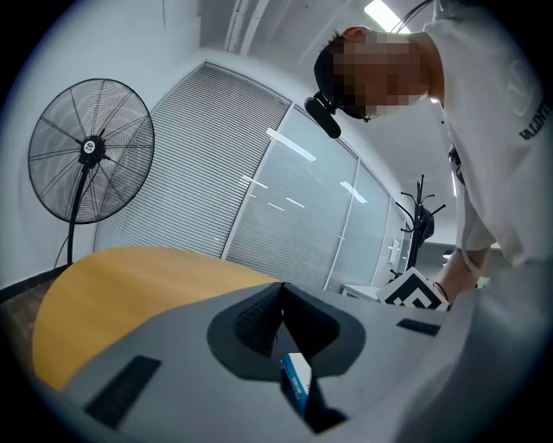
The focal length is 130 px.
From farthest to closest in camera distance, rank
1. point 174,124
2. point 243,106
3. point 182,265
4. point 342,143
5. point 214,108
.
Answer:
point 342,143
point 243,106
point 214,108
point 174,124
point 182,265

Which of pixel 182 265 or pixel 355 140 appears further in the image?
pixel 355 140

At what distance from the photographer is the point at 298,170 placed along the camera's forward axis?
1162 mm

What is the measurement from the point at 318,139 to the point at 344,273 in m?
1.599

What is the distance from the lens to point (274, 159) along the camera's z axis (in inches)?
42.00

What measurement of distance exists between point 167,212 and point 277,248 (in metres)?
0.908

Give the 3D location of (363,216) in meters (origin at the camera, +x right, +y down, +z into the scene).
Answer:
(1.137, -0.047, 1.565)

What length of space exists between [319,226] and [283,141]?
2.893 feet

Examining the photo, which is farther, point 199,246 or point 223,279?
point 199,246

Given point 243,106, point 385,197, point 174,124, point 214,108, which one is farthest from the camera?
point 385,197

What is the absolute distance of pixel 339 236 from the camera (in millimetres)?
1381

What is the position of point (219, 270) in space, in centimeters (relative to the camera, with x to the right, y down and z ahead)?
(-29.6, 25.1, 59.4)

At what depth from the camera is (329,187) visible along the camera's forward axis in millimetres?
1313

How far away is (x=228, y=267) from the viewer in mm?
677

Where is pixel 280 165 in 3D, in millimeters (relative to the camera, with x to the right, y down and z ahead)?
(18, -477, 1089)

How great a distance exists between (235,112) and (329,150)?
104.9cm

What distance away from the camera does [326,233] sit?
1.301 m

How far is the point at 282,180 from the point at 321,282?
1131mm

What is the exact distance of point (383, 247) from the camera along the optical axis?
72.77 inches

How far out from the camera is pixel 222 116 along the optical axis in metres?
0.890

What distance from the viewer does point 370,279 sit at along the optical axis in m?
1.719

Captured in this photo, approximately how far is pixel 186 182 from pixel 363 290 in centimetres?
212.8

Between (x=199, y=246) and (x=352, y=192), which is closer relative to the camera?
(x=199, y=246)
